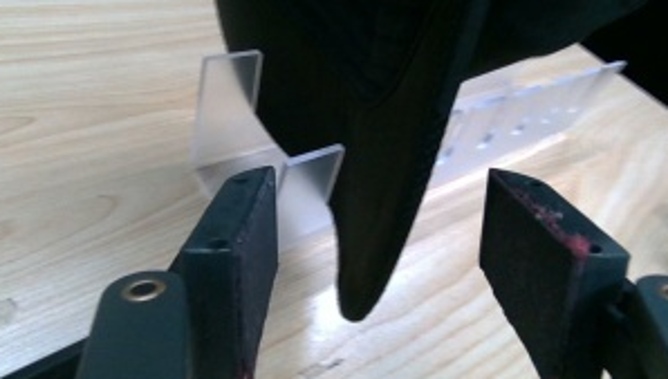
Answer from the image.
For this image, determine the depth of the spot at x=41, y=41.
Approx. 280mm.
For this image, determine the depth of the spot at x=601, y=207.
Approx. 335mm.
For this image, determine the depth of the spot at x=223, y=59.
Approx. 207mm.
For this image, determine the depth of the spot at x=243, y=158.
Approx. 261mm.
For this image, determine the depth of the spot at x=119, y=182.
Approx. 231mm.
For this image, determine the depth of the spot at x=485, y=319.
Approx. 241mm.
